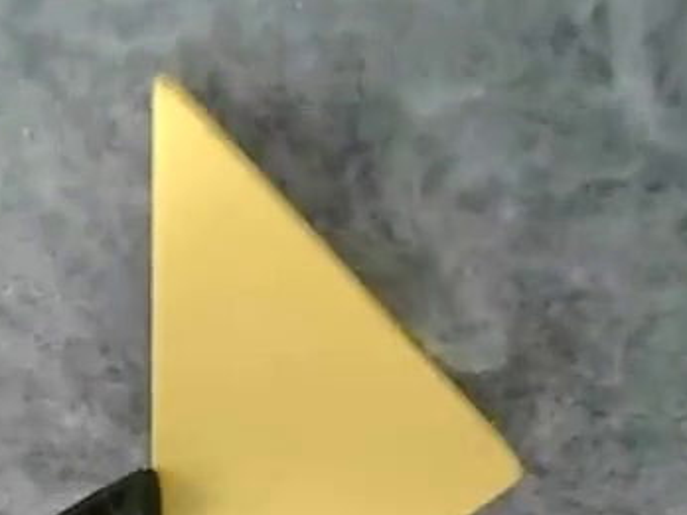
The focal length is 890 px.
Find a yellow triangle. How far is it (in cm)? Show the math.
Pixel: (318, 450)
Opposite edges: (152, 402), (466, 402)
Span in pixels = 466 - 152 = 314 px
Real span ≈ 4.2 cm
Distance = focal length × real span / span in pixels = 890 × 4.2 / 314 = 11.9 cm
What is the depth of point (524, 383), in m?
0.12
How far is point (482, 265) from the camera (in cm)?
11.8
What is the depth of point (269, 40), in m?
0.11
